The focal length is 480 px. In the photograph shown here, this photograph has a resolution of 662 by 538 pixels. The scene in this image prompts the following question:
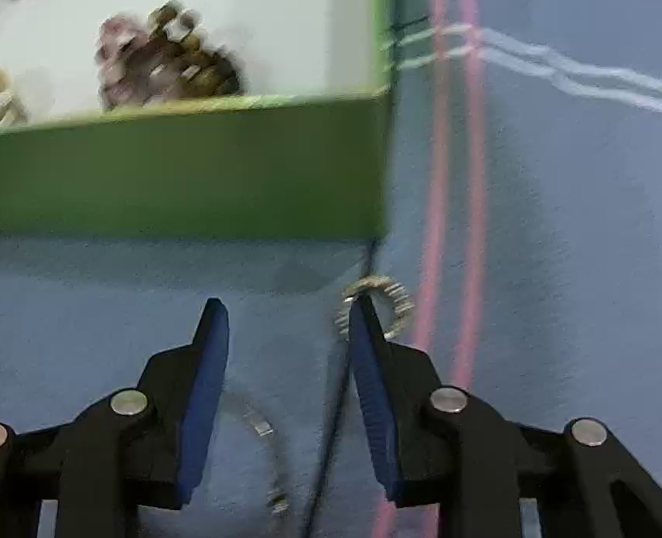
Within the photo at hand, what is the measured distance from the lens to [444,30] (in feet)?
0.627

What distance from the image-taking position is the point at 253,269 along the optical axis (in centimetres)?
16.2

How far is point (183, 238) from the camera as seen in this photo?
165mm

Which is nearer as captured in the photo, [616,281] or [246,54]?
[616,281]

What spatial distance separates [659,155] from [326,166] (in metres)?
0.144

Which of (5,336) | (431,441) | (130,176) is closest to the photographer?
(431,441)

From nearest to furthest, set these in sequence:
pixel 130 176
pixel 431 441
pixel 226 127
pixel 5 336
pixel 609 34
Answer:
pixel 431 441
pixel 226 127
pixel 130 176
pixel 5 336
pixel 609 34

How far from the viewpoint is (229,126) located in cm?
10.3

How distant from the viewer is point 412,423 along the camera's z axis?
81 millimetres

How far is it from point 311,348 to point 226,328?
0.128 ft

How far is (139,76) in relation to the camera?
6.06 inches

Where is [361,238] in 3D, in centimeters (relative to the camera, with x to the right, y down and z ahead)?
(1.0, -1.0, 15.9)

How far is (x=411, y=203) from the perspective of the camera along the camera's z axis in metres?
0.164

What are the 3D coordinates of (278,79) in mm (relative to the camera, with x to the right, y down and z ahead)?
(-22, -80, 190)

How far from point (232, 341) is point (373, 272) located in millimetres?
52

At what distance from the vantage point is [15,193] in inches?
5.40

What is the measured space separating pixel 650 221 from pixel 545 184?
46 millimetres

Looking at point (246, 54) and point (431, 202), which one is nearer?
point (431, 202)

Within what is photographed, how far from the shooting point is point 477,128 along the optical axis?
171 mm

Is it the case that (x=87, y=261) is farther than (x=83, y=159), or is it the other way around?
(x=87, y=261)

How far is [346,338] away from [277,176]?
0.057 metres

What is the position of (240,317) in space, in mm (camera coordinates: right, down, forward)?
(-30, 17, 156)

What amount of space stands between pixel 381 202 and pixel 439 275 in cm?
3.5
